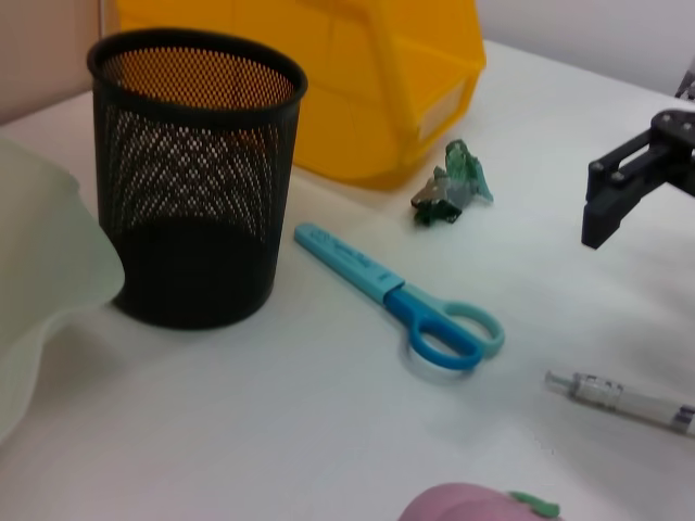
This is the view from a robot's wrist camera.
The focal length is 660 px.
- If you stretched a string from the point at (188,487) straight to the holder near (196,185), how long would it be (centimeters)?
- I get 10.9 centimeters.
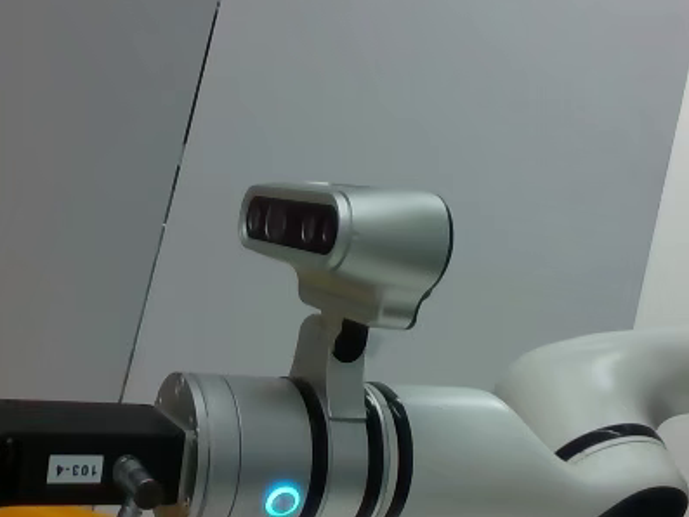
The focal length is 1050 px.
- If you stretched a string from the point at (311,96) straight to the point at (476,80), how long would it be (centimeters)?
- I get 13.9 centimeters.
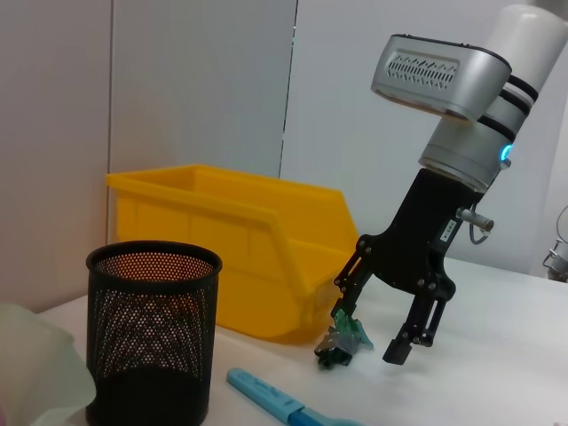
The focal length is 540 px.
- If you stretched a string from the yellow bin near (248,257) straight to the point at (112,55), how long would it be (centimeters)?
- I get 23.9 centimeters.
